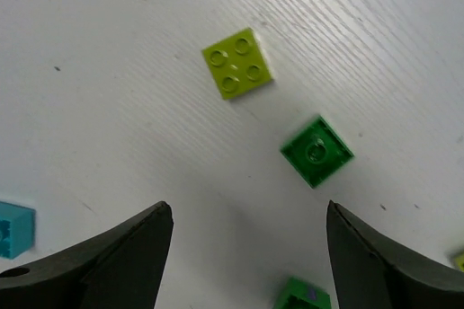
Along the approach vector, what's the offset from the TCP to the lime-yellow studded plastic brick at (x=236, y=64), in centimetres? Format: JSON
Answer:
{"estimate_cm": 9.3}
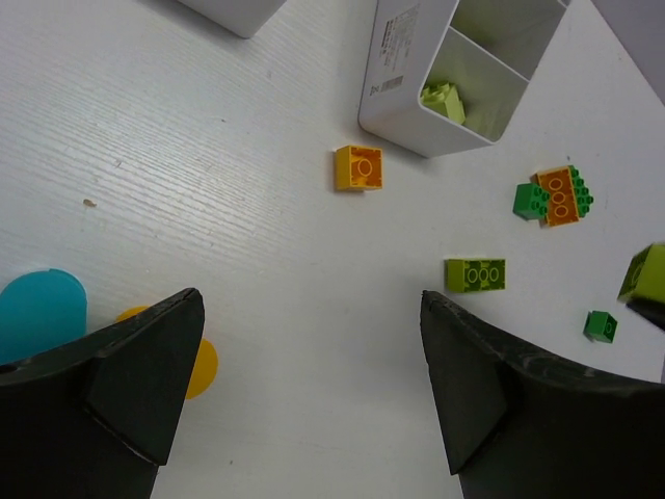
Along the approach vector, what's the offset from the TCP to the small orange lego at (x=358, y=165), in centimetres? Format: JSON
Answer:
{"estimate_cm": 17.0}
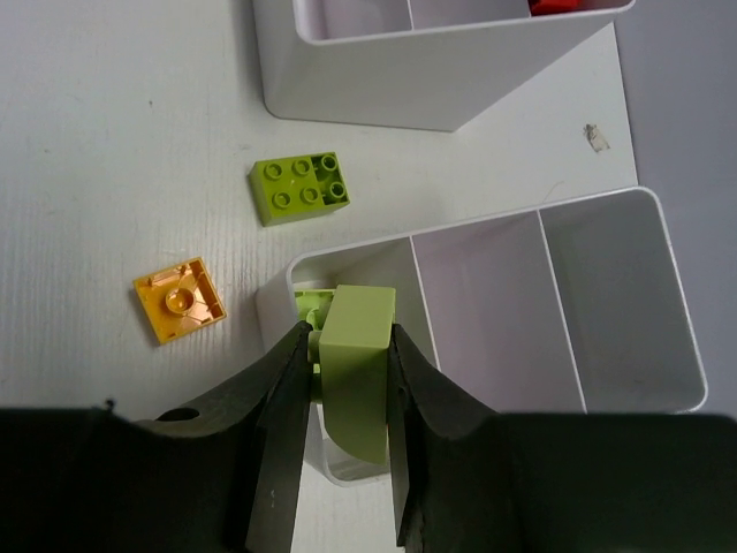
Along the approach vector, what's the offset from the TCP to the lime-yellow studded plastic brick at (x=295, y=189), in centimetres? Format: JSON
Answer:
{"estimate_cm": 11.3}
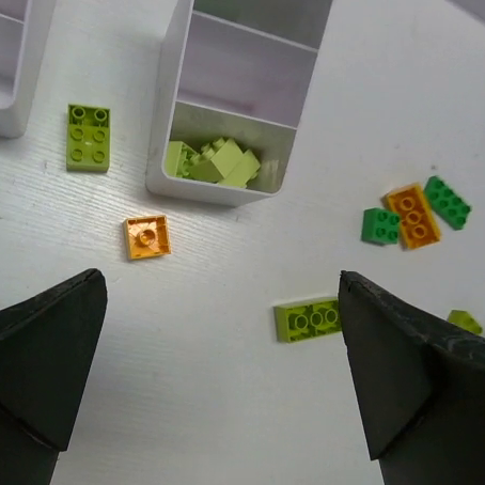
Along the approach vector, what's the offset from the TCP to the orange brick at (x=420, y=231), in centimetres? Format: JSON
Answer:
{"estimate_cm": 19.9}
